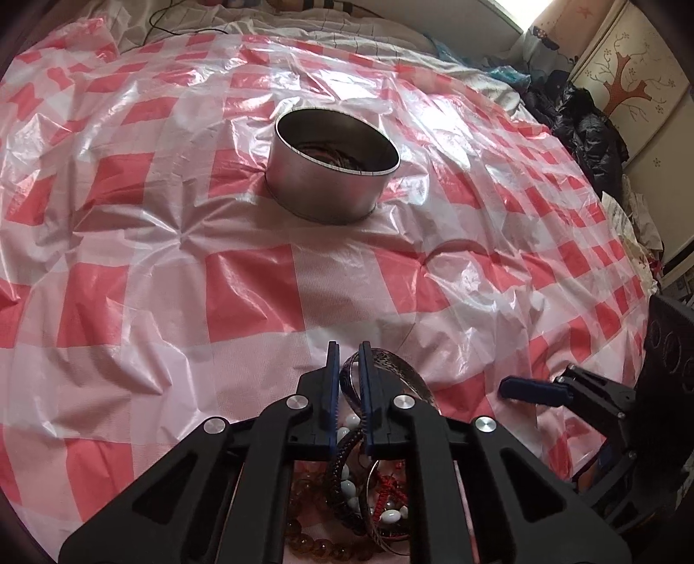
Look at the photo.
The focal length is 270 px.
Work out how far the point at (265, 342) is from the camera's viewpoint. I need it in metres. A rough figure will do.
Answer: 0.14
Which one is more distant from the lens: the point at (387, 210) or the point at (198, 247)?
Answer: point at (387, 210)
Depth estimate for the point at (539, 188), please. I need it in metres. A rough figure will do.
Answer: 0.40
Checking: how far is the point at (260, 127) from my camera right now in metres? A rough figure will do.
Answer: 0.22
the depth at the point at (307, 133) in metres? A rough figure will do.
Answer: 0.21
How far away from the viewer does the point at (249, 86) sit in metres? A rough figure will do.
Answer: 0.26
